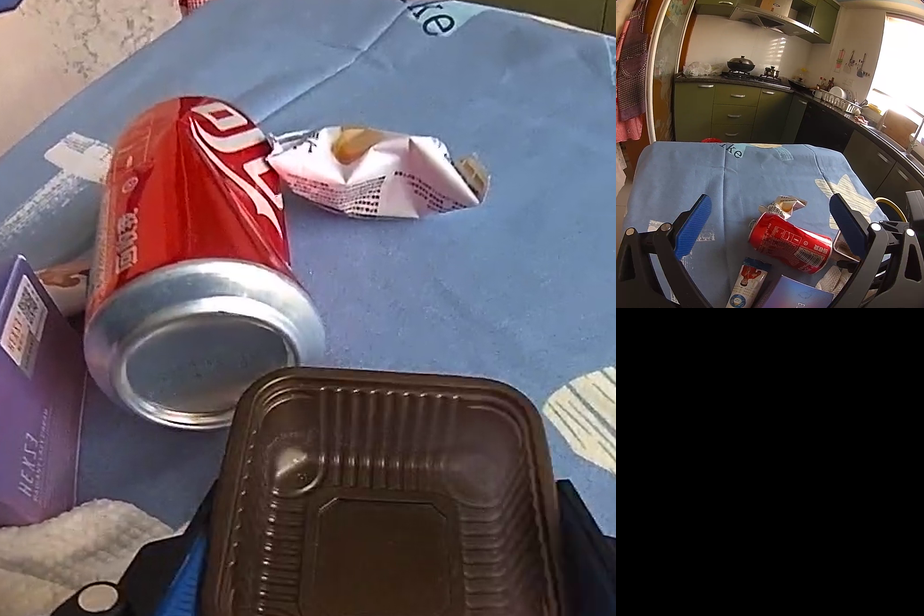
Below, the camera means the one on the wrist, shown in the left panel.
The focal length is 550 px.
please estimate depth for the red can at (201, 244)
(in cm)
The camera is 12.5 cm from the red can at (201, 244).
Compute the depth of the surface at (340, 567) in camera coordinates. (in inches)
Somewhere near 4.0 in.
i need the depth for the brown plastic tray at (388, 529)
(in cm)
Maybe 10.8 cm.
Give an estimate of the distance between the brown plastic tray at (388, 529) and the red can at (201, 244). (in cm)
Approximately 7.5 cm.
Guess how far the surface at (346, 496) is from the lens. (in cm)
Its depth is about 11.5 cm.
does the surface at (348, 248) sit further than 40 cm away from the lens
no
